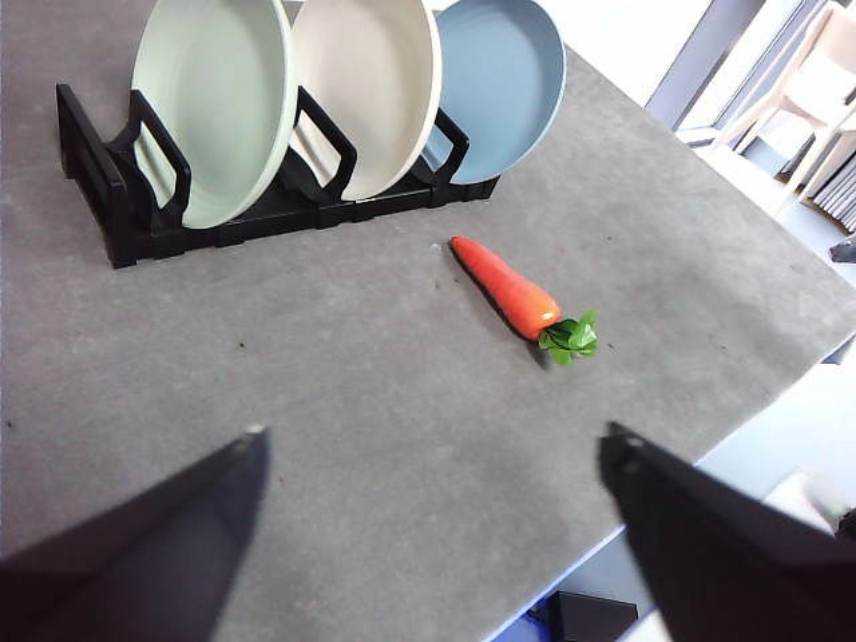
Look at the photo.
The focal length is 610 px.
From the fingertips, the distance to the rack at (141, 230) comes to 16.2in.
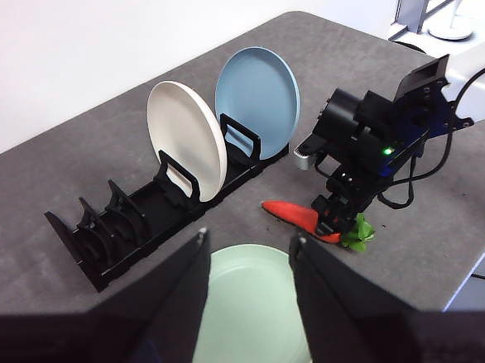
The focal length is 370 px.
From the fingertips, the distance to the green plate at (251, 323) comes to 16.4in.
